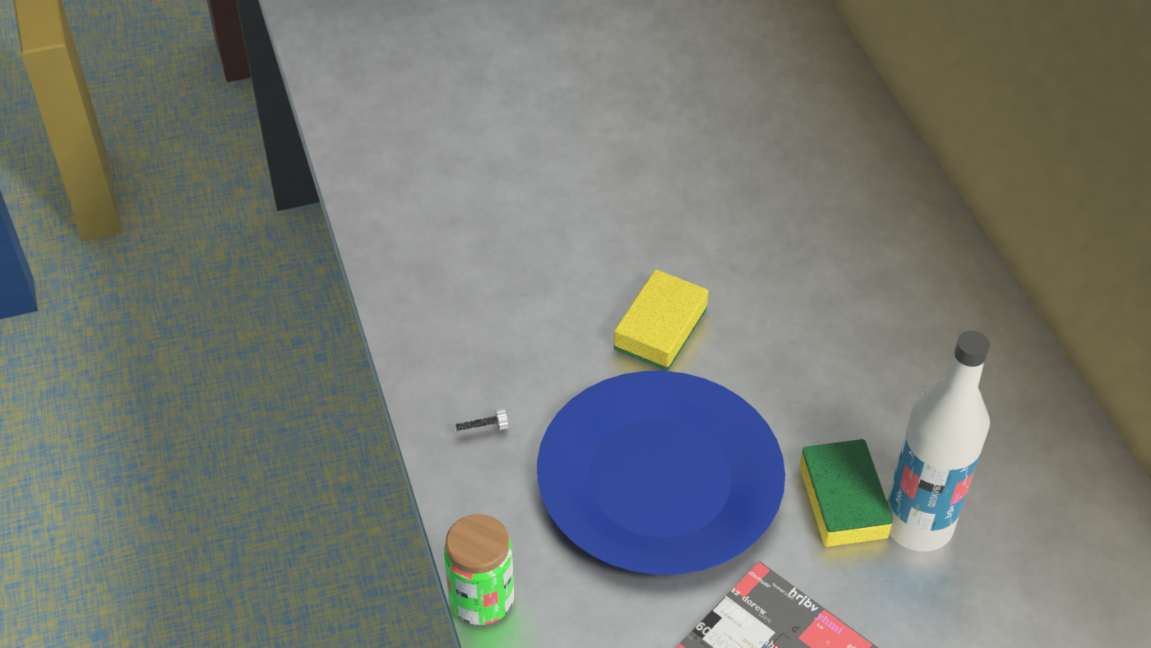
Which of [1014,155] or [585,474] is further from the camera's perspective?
[1014,155]

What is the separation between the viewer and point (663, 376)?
1831mm

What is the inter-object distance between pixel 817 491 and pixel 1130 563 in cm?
33.6

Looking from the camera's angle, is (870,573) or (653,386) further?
(653,386)

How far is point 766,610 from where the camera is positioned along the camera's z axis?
1.647 meters

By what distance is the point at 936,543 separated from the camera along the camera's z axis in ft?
5.566

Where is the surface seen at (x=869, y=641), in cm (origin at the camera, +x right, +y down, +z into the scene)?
(29.7, 32.0, 162.5)

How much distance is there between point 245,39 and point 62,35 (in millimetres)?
306

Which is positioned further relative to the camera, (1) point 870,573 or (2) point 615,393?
(2) point 615,393

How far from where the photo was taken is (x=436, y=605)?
2571 millimetres

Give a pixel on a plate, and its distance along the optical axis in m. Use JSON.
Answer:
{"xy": [661, 472], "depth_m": 1.765}

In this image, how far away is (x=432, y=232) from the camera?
200.2cm

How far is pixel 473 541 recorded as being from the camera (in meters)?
1.577

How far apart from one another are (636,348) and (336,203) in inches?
17.68

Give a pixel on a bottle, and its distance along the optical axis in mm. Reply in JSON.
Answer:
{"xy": [940, 451], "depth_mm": 1573}

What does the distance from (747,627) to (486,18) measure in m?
1.020

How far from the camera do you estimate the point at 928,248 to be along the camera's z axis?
1.990 meters

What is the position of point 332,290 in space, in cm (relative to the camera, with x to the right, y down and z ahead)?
(-45.3, -6.2, 300.3)

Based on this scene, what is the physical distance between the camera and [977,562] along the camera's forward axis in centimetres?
169.8
